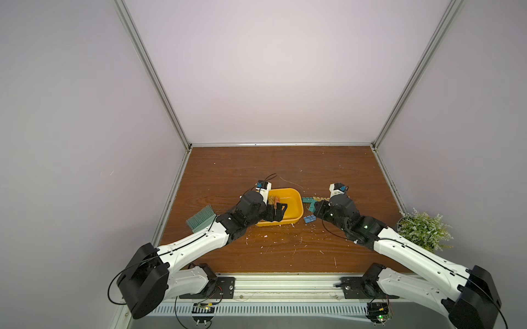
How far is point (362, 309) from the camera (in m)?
0.706
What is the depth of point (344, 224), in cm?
58.1
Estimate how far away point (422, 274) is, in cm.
46.1
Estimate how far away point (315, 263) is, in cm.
80.8
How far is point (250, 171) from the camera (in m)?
1.119
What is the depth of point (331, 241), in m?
0.863
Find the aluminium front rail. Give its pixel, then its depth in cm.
(287, 287), 75.9 cm
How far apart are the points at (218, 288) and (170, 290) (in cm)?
29.9
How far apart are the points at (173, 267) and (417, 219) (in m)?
0.829
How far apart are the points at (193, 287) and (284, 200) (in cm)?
52.9
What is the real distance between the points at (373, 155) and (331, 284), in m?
0.770
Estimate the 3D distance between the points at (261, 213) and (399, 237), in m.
0.408
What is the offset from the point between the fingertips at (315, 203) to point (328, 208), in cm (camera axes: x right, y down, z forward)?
2.2, -0.4, -10.5
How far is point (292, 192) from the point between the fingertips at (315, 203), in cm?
15.3
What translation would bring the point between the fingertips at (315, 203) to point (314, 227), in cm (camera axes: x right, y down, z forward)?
1.7, 12.6, 9.0
